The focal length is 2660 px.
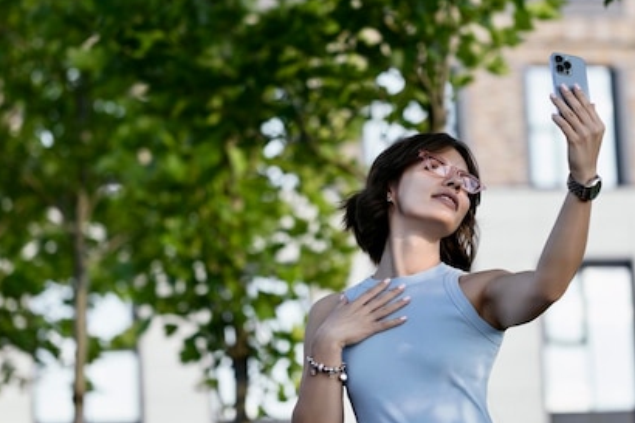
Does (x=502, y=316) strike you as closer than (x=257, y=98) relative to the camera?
Yes

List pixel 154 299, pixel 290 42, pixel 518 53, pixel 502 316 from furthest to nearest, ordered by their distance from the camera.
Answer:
pixel 518 53 > pixel 154 299 > pixel 290 42 > pixel 502 316

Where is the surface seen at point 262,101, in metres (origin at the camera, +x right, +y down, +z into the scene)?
(-0.39, -0.78, 18.81)

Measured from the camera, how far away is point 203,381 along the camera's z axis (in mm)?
26647

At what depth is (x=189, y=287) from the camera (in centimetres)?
2579

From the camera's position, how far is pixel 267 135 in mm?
19206

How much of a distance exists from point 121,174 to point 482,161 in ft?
62.4

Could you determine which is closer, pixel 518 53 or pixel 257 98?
pixel 257 98

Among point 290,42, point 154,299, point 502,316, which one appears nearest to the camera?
point 502,316

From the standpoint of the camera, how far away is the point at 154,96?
1887 centimetres

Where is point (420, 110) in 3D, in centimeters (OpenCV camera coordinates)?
(75, -74, 1947)

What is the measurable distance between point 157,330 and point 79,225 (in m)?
16.1

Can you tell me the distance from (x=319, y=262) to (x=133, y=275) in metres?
1.85

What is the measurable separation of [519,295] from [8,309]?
25.0 m

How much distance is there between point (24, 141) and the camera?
29610 mm

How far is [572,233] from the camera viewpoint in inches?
272

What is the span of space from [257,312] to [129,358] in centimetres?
2091

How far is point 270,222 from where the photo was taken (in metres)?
26.6

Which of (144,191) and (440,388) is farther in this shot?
(144,191)

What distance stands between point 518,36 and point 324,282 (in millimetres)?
6147

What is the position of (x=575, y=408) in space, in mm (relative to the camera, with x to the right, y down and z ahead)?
(4349, 3317, 44860)

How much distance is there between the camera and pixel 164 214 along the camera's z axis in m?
26.0

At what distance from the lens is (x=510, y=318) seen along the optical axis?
7.09 m
